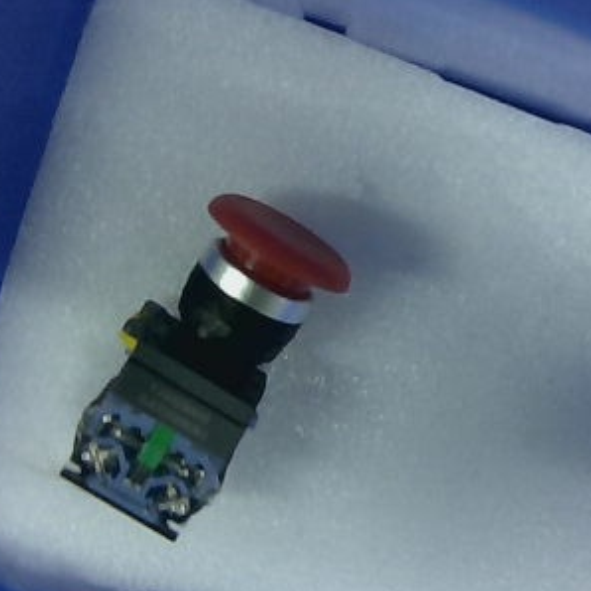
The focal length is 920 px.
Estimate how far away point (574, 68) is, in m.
0.16
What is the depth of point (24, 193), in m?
0.24
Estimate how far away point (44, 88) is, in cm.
23.0
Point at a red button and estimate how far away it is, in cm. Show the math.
Pixel: (268, 246)
Edge pixels: (208, 206), (335, 291)
Apparent span = √((335 − 208)² + (291 − 206)²) = 153 px
Physical span ≈ 3.5 cm
Distance = focal length × physical span / apparent span = 920 × 3.5 / 153 = 21.0 cm
